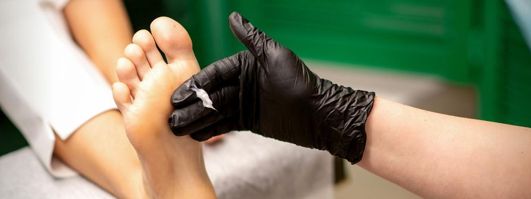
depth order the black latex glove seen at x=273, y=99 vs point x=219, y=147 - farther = point x=219, y=147
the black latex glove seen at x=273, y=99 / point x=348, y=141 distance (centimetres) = 9.7
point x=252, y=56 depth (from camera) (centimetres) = 105.5
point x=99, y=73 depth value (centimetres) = 123.0
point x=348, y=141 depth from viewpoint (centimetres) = 103.6
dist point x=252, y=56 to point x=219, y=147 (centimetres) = 23.9
